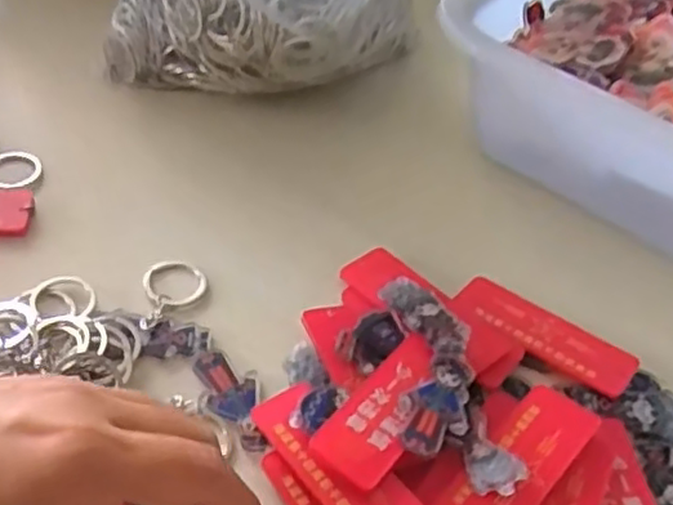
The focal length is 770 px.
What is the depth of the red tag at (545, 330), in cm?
35.5
